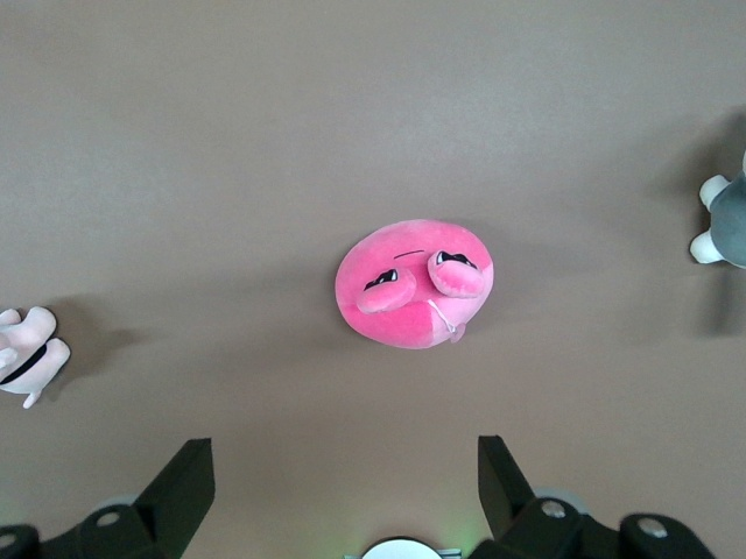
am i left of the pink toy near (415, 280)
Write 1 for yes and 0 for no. 1
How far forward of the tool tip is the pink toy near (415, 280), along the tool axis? About 293 mm.
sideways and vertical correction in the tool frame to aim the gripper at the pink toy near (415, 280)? Right: 53 mm, up: 27 mm.
